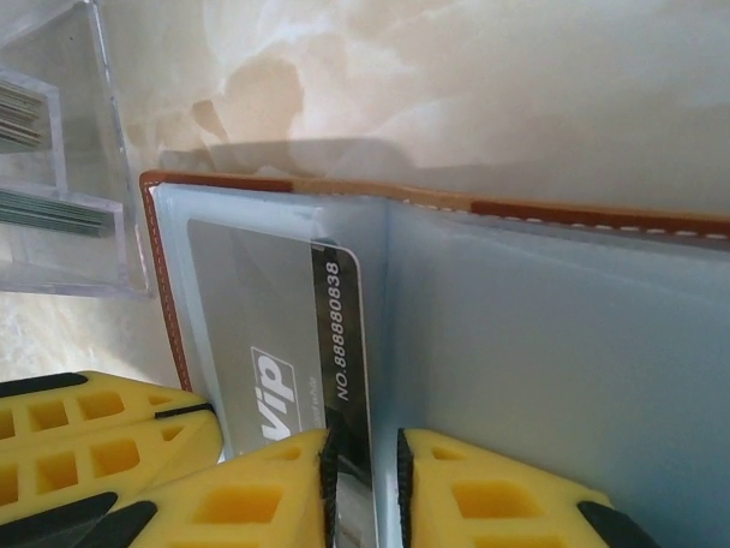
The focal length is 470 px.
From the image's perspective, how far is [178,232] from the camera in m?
0.117

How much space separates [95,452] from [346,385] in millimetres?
70

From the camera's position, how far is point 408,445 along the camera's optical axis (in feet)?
0.266

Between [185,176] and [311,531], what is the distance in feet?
0.308

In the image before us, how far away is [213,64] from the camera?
0.112 metres

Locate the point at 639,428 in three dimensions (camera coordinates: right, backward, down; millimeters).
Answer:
(35, -59, 20)

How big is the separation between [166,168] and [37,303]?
0.159 metres

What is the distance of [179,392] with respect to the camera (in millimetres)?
137

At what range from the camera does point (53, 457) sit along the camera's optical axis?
0.108m

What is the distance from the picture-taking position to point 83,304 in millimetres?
202

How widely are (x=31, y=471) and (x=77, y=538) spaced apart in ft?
0.065

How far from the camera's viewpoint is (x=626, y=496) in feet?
0.209

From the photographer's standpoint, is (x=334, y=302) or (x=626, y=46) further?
(x=334, y=302)

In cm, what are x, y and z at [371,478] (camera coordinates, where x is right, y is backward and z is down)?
(0.1, -9.1, 3.9)

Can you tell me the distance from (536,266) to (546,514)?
0.032 metres

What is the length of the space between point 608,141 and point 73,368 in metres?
0.253

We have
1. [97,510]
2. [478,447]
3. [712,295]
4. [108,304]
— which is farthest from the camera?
[108,304]

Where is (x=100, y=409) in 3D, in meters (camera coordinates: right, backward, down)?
(-0.073, -0.129, 0.037)

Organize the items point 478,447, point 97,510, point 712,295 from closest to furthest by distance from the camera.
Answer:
point 712,295
point 478,447
point 97,510

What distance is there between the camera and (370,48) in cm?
8.5

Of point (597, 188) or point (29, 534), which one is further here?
point (29, 534)

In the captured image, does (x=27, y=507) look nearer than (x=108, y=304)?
Yes

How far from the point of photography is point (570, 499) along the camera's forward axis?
0.064 m
